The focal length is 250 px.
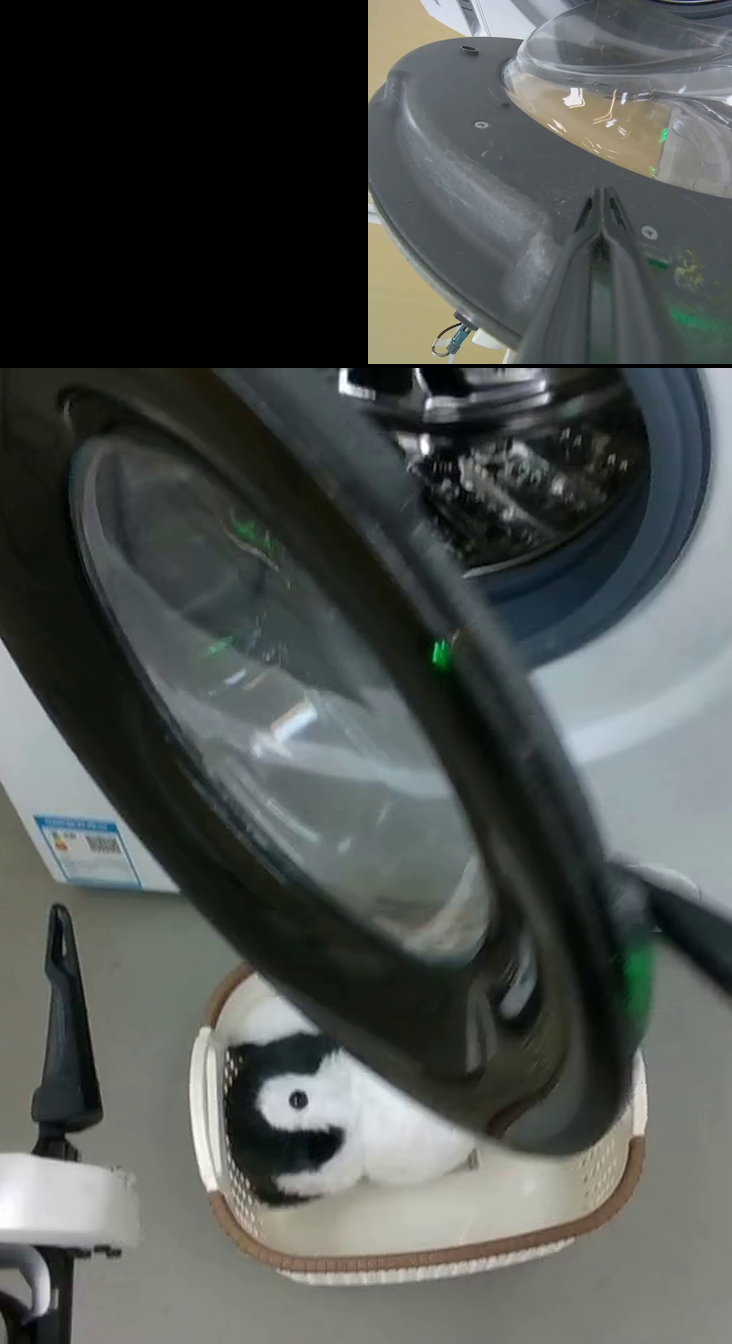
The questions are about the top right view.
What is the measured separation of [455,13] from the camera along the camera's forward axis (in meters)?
0.46

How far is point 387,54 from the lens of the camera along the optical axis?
1.07m

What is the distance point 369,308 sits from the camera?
1167 millimetres

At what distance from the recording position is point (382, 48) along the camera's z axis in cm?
106.5

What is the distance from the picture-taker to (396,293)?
1.15m
